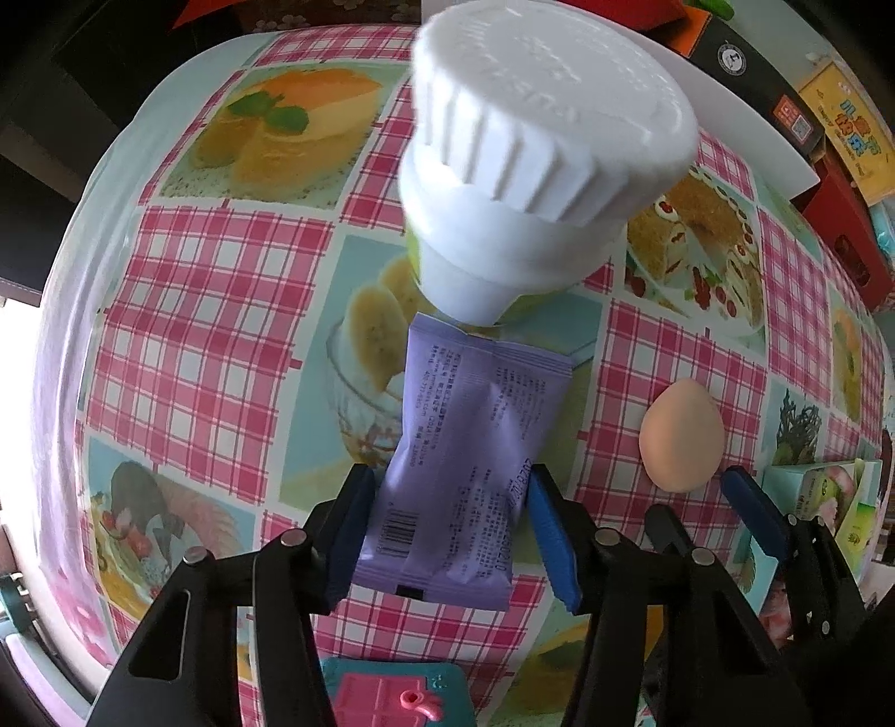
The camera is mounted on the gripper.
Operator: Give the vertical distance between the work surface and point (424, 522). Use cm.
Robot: 1.7 cm
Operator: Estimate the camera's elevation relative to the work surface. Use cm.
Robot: 10.8 cm
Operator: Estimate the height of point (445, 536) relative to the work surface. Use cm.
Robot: 1.7 cm
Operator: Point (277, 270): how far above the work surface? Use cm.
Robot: 0.0 cm
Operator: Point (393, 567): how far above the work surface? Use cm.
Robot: 1.9 cm
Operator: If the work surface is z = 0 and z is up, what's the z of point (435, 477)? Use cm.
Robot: 1.5 cm
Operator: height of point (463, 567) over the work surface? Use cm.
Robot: 1.8 cm
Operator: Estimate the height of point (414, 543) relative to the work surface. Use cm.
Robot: 1.8 cm
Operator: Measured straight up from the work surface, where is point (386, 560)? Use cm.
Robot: 1.9 cm
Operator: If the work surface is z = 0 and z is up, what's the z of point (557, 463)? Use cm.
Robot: 0.0 cm
